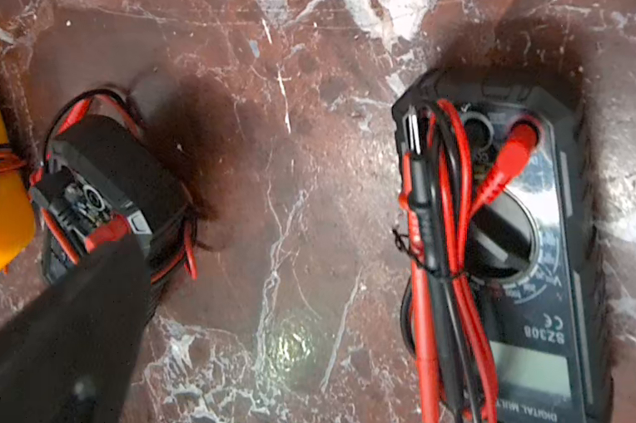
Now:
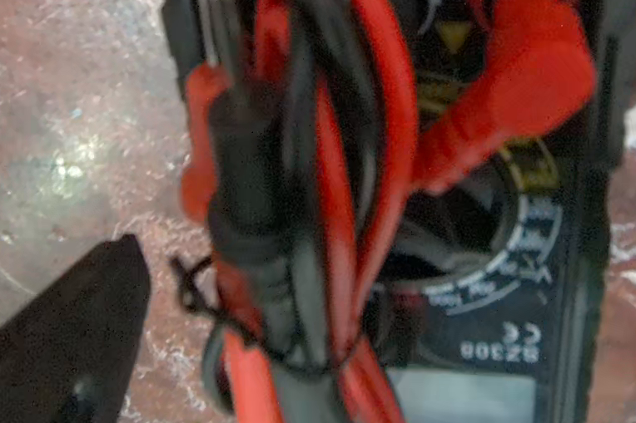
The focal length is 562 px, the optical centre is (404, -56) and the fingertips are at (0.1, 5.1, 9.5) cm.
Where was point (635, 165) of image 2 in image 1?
out of view
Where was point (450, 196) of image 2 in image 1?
[509, 230]
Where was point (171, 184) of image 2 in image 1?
[389, 243]
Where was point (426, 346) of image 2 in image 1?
[508, 327]
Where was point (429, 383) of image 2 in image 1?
[511, 355]
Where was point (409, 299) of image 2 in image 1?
[496, 291]
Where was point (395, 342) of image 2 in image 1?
[494, 323]
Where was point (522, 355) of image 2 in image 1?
[555, 337]
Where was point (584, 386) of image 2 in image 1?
[598, 378]
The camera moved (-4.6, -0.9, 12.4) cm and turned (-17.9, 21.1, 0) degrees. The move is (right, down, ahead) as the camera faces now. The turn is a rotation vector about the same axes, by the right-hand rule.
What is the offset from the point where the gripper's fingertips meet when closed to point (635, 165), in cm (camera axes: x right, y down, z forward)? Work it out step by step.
Match in image 1: out of view, so can't triangulate
Estimated depth ≈ 11.6 cm
Right of the camera ≈ 4.8 cm
Down from the camera ≈ 4.3 cm
Offset = (right, down, depth) - fingertips = (4.8, 4.3, 11.6) - (0.1, 5.1, 9.5) = (4.7, -0.8, 2.1) cm
Between the fingers? no
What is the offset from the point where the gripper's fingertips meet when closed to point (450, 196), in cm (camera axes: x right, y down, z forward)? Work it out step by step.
Match in image 1: (509, 230)
Lens distortion: small, but non-square pixels can throw off triangulation
Estimated depth ≈ 8.5 cm
Right of the camera ≈ 0.7 cm
Down from the camera ≈ 3.6 cm
Offset = (right, down, depth) - fingertips = (0.7, 3.6, 8.5) - (0.1, 5.1, 9.5) = (0.6, -1.5, -1.0) cm
Between the fingers? maybe
